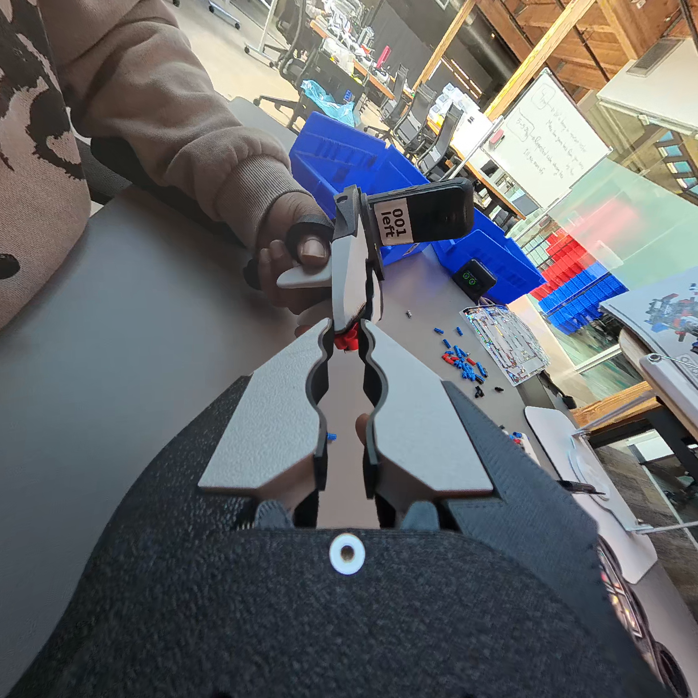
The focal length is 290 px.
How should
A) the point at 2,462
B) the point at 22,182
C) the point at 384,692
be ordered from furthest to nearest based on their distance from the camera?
1. the point at 22,182
2. the point at 2,462
3. the point at 384,692

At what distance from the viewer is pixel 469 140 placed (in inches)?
143.58

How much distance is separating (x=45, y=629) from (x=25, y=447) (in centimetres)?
7.4

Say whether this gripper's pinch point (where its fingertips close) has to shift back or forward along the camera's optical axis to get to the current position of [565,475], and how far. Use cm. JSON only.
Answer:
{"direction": "forward", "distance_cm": 24.9}

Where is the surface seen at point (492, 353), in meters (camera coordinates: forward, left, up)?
(0.511, -0.250, -0.007)

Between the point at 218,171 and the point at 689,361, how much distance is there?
555mm

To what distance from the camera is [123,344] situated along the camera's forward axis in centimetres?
18.6

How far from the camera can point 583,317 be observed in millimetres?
4500

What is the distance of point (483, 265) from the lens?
0.625 meters

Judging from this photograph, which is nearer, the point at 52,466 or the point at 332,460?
the point at 52,466

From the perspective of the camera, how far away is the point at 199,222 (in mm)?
285

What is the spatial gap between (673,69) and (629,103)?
0.461m

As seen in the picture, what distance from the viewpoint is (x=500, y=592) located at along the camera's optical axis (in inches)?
1.78

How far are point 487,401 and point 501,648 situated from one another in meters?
0.408

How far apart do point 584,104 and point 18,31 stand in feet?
24.426

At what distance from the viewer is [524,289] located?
0.743m

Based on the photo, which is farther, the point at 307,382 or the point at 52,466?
the point at 52,466

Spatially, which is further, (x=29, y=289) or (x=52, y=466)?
(x=29, y=289)

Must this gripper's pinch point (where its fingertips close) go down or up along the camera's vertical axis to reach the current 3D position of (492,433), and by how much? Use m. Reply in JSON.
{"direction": "down", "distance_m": 0.037}

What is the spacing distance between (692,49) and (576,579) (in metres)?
6.874

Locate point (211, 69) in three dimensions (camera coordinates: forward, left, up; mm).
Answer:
(2554, 1203, 2440)

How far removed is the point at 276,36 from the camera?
13.109 feet

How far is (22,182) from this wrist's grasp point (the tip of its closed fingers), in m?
0.191

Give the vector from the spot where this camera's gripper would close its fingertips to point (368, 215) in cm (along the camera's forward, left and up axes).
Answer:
(6.8, -1.5, 8.6)

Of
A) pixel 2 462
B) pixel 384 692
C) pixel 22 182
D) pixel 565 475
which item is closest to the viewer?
pixel 384 692

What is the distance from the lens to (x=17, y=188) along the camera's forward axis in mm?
155

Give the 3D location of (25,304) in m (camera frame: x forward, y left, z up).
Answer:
(0.168, 0.186, 0.025)
